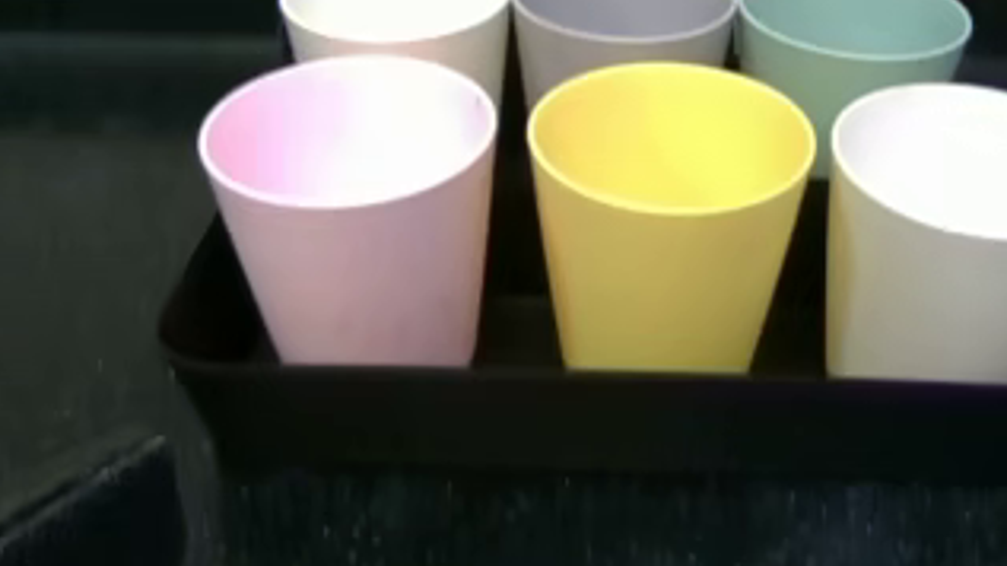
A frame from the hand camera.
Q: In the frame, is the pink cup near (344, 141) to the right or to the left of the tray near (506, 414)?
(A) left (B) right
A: A
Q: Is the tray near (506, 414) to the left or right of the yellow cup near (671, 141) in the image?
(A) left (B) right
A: A
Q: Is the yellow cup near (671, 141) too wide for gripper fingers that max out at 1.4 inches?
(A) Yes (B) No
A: A
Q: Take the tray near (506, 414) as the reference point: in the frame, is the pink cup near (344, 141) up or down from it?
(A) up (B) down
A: A
